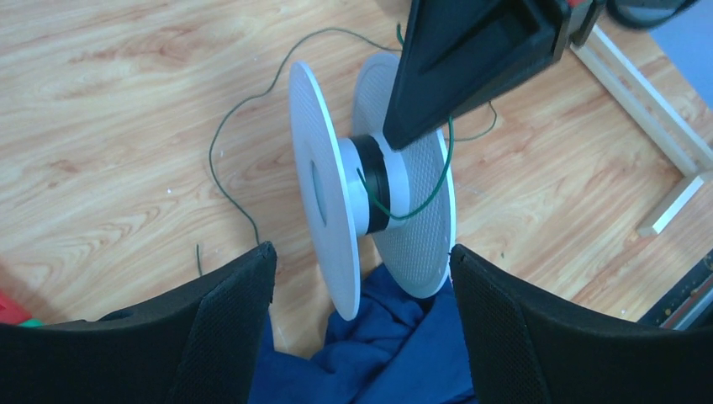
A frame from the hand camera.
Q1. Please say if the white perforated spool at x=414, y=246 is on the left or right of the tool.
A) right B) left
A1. A

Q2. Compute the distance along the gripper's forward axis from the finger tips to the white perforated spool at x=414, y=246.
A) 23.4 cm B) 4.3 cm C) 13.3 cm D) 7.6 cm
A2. D

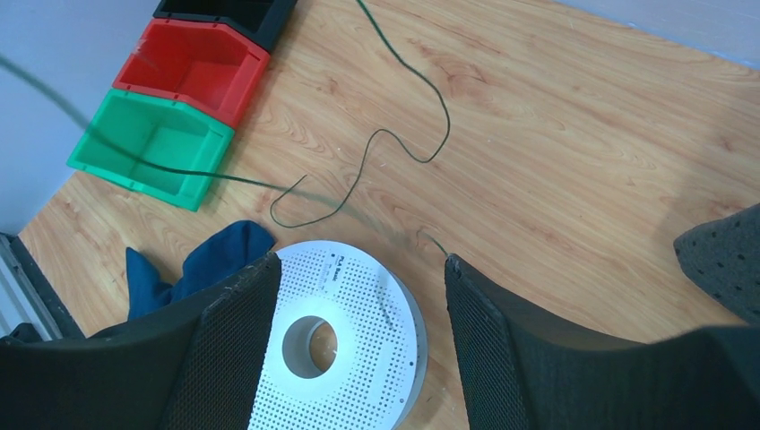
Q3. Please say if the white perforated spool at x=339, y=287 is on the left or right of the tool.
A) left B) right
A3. A

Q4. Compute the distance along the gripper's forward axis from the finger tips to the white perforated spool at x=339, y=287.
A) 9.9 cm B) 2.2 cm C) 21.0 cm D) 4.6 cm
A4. A

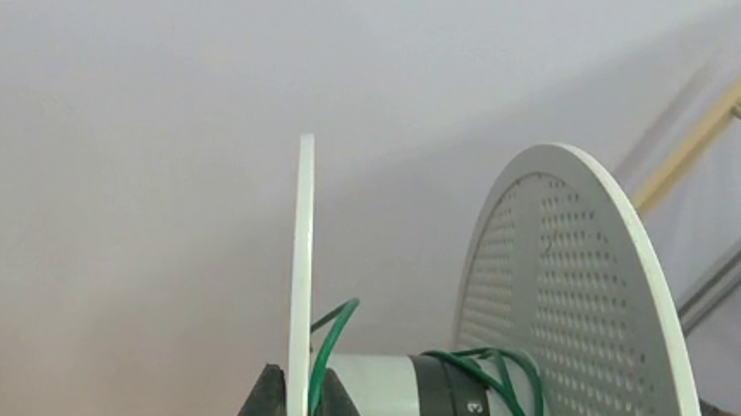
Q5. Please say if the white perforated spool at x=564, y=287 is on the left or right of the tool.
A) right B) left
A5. A

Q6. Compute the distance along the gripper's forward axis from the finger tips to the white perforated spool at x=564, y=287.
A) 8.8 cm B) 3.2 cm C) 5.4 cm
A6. B

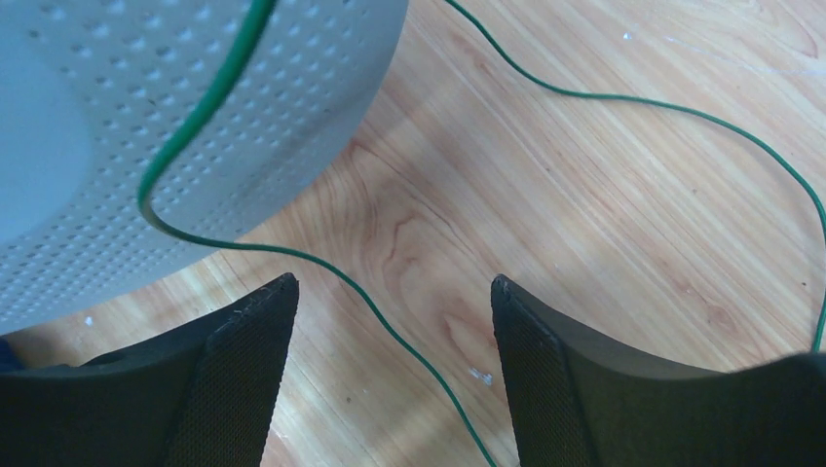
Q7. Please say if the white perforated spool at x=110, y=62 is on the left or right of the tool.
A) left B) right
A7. A

